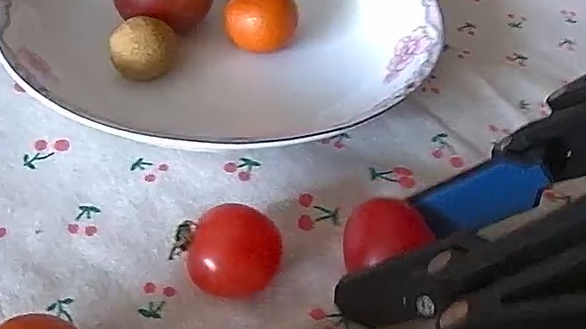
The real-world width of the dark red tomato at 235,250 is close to 0.028 m.
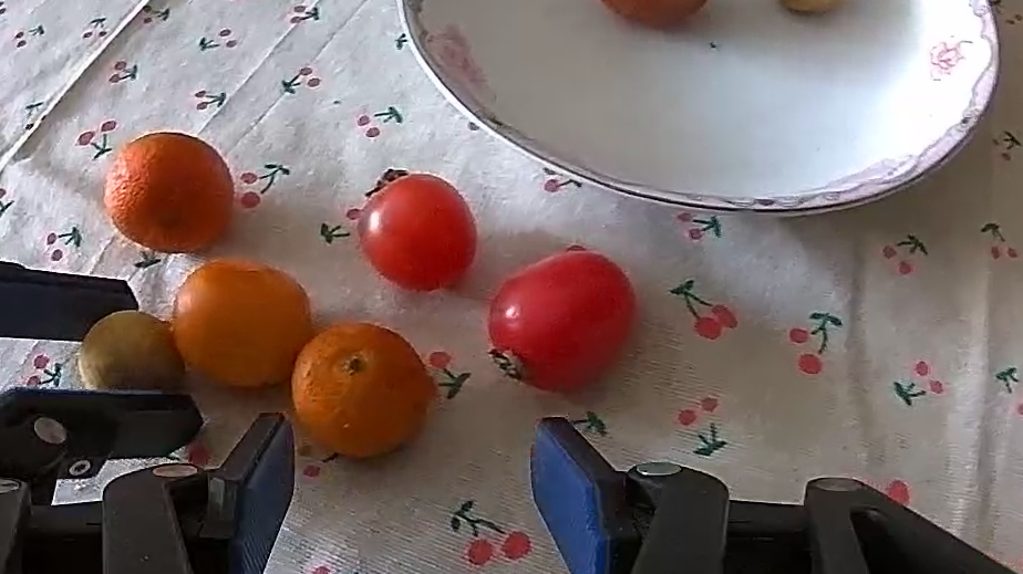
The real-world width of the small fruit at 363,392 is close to 0.032 m.
